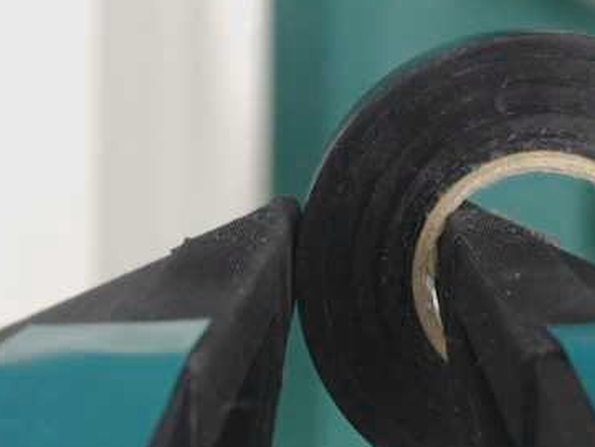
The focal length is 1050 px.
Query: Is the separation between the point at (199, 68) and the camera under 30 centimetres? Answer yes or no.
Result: yes
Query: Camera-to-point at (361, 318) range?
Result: It's 13.6 centimetres away.
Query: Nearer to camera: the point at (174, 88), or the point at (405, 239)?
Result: The point at (405, 239), by the look of it.
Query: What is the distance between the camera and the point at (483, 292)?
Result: Depth: 10.3 centimetres.
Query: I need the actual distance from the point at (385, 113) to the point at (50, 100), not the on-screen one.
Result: roughly 12.9 centimetres
